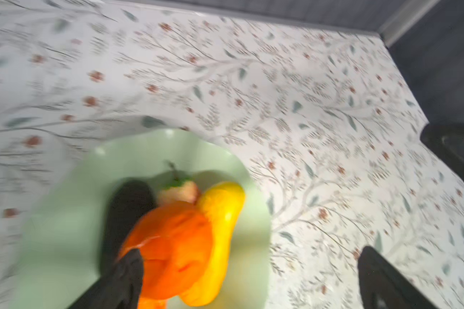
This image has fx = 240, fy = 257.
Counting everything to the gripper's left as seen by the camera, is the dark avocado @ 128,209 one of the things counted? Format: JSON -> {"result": "yes"}
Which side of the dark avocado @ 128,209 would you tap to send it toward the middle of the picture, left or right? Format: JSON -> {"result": "left"}
